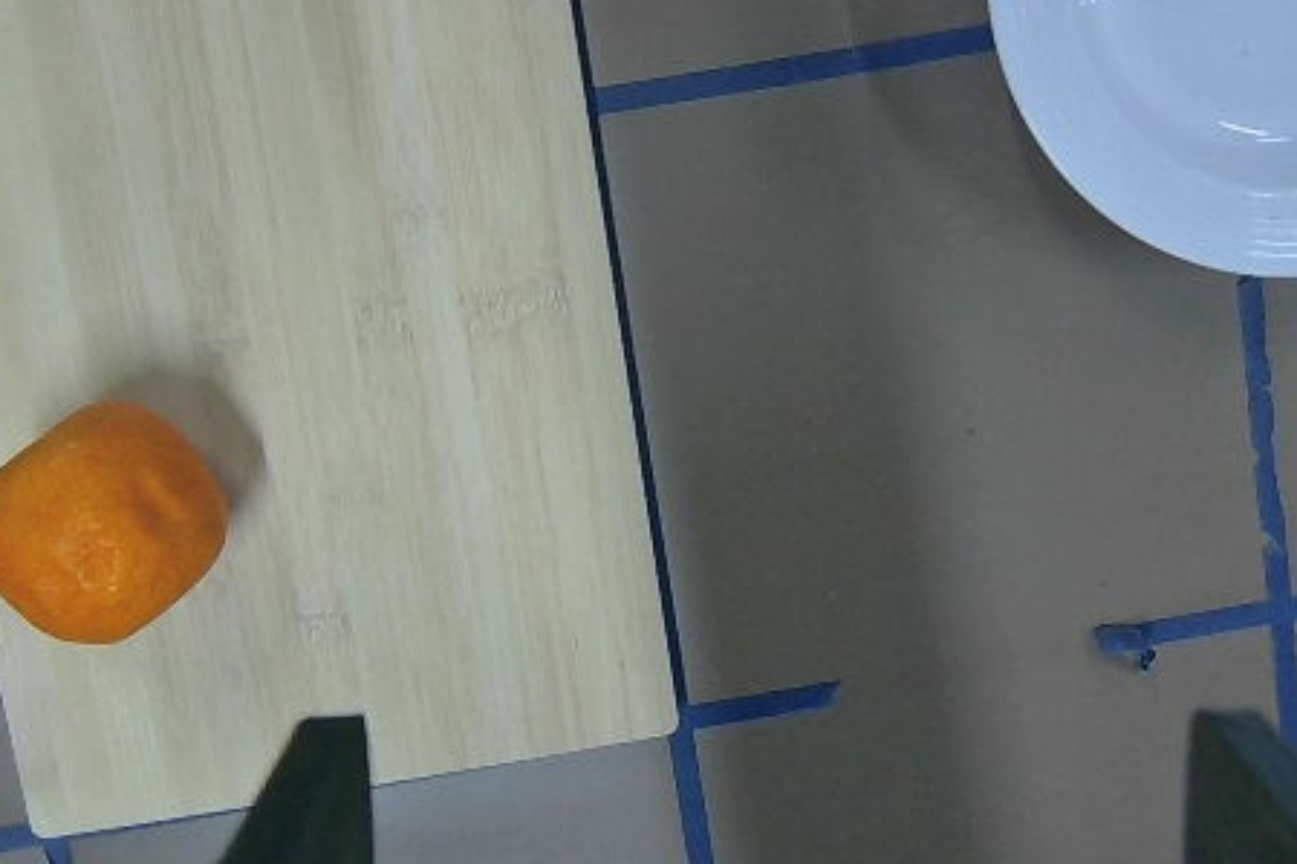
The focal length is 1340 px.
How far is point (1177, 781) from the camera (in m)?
0.532
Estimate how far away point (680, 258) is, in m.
0.495
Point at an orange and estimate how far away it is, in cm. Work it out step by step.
Position in the image: (93, 530)
Edge pixels: (33, 444), (168, 606)
Size in the image = √((168 - 33)² + (606 - 444)²) = 211 px
Actual size ≈ 6.7 cm
Depth = focal length × actual size / size in the image = 1340 × 6.7 / 211 = 42.5 cm
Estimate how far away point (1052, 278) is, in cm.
50.6
